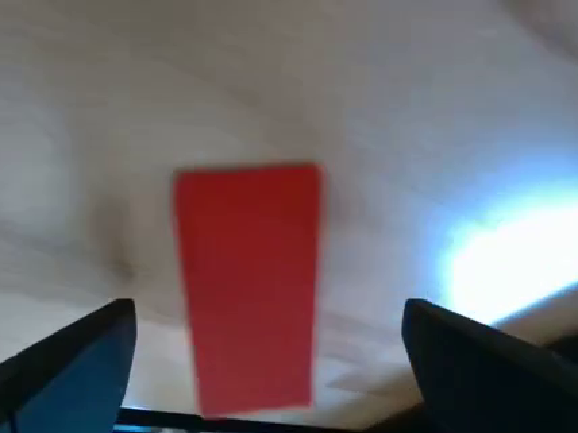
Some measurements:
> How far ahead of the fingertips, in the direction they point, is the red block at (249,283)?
9 millimeters
